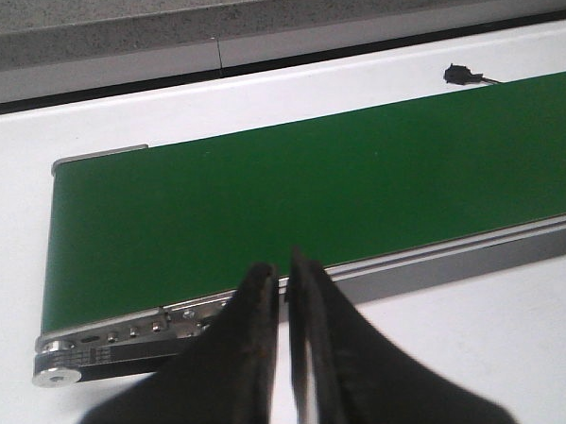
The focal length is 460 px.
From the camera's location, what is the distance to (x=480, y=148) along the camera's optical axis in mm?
390

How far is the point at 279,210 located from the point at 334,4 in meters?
0.290

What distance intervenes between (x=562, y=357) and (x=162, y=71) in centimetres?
48.6

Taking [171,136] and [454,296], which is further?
[171,136]

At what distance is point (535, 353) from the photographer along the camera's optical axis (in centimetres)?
35.6

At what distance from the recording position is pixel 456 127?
0.407 metres

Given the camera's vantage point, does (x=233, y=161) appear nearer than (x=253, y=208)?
No

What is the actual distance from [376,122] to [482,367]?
214mm

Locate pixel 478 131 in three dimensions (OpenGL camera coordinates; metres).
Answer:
(0.170, 0.070, -0.402)

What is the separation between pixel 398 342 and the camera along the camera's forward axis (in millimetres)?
364

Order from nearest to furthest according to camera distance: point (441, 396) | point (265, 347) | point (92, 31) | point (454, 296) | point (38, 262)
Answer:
point (441, 396), point (265, 347), point (454, 296), point (38, 262), point (92, 31)

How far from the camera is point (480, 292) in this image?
1.271 ft

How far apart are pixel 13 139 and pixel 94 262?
0.259m

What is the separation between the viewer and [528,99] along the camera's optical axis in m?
0.422

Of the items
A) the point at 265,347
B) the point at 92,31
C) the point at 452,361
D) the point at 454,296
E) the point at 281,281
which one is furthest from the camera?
the point at 92,31

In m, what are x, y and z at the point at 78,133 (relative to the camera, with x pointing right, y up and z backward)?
(-0.224, 0.086, -0.507)

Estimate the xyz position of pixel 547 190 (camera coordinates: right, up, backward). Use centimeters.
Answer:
(20.5, 1.7, -36.1)

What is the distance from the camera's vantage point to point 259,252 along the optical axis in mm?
336

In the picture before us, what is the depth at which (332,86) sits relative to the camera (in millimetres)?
550

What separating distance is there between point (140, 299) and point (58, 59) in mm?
318

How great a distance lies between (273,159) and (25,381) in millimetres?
252

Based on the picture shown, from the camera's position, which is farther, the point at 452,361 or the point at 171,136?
the point at 171,136

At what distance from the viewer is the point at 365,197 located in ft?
1.191
